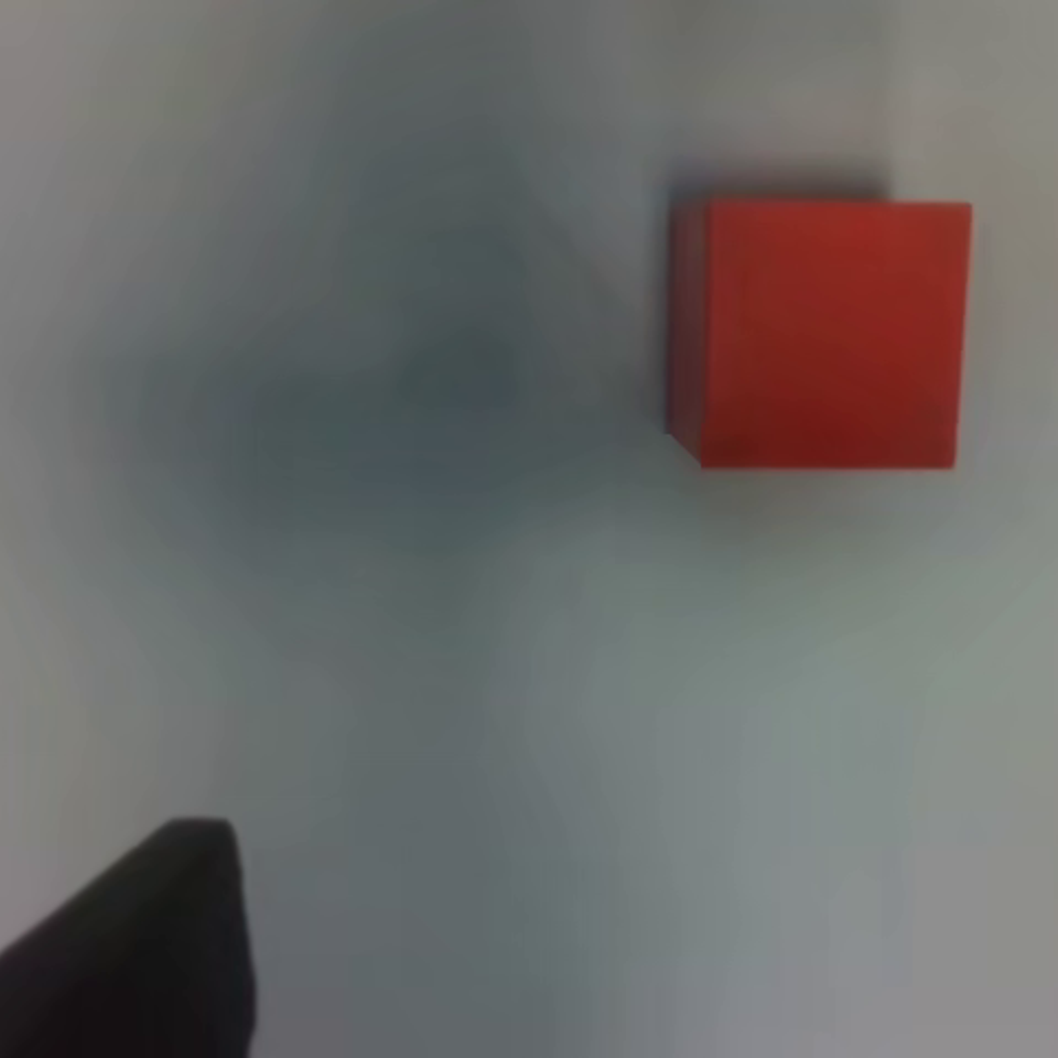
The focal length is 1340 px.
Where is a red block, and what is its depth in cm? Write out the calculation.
Position in the image: (814, 309)
Edges: (816, 466), (822, 202)
Size in pixels = √((822 − 816)² + (466 − 202)²) = 264 px
True size ≈ 3.9 cm
Distance from the camera = focal length × true size / size in pixels = 1340 × 3.9 / 264 = 19.8 cm
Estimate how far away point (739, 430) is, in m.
0.202
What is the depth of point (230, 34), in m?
0.222
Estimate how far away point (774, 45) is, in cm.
23.0
